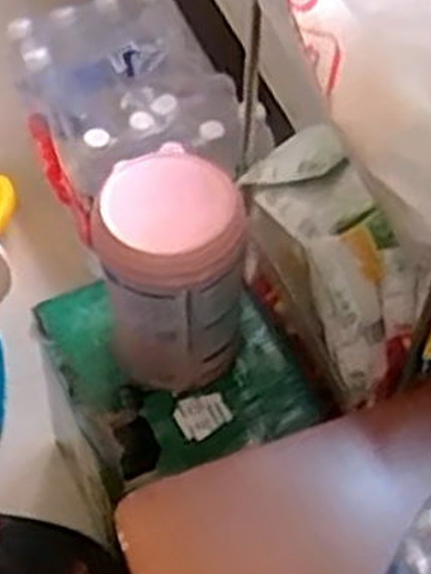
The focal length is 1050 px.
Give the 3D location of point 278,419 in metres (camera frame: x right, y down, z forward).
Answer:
(0.060, 0.128, 1.002)

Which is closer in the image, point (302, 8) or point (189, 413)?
point (302, 8)

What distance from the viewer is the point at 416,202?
0.720 m

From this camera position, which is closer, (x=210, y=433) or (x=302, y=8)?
(x=302, y=8)

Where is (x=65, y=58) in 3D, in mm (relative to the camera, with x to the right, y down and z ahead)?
(-183, -278, 1337)

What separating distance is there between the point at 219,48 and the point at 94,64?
0.292 metres

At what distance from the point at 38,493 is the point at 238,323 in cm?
40.0

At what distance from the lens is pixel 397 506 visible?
770 mm

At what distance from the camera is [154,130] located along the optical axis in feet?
4.196

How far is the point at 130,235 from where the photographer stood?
0.852 meters

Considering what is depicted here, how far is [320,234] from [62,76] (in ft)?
1.685

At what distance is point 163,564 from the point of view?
70.6cm

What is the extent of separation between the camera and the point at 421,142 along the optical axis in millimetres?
711

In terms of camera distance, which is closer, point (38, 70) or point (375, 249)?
point (375, 249)

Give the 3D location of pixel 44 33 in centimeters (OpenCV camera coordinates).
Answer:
(-21.1, -31.0, 135.4)

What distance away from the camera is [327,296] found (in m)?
0.954

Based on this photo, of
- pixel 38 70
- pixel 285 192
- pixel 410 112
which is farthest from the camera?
pixel 38 70

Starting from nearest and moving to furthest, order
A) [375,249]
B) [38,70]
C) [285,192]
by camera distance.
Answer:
[375,249] → [285,192] → [38,70]

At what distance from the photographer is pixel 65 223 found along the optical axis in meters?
1.552

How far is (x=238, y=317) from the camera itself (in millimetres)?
1031

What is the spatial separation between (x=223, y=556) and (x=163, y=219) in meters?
0.289

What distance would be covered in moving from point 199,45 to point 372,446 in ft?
3.039

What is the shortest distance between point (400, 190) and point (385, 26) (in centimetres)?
11.5
